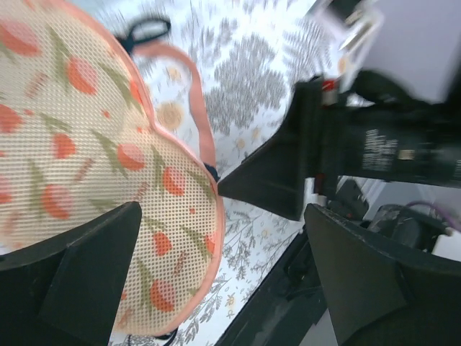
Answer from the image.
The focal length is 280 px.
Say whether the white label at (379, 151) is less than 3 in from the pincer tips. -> nope
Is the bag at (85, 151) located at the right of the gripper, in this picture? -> nope
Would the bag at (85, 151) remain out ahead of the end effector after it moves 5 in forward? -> nope
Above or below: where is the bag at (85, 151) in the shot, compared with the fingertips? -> above
